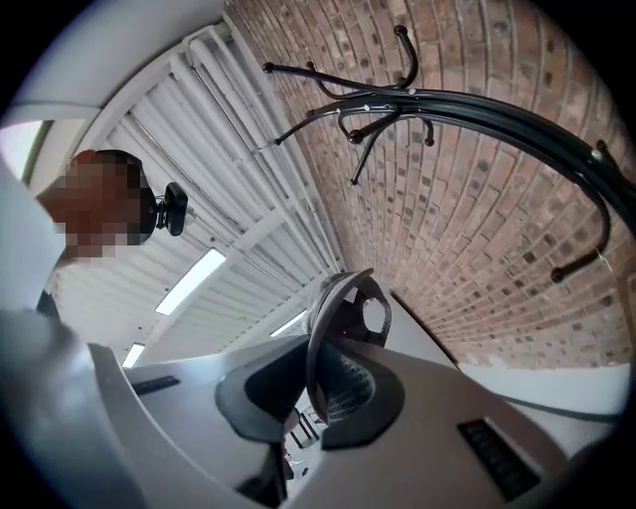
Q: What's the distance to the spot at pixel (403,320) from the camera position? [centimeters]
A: Its depth is about 142.4 centimeters.
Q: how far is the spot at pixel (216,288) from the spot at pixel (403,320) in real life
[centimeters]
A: That's roughly 268.0 centimeters.
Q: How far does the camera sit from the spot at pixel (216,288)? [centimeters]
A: Roughly 217.8 centimeters from the viewpoint.
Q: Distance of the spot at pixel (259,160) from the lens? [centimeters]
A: It's roughly 110.5 centimeters from the lens.
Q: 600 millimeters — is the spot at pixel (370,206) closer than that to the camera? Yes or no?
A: no
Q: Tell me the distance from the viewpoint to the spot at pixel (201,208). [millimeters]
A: Roughly 1381 millimeters from the viewpoint.
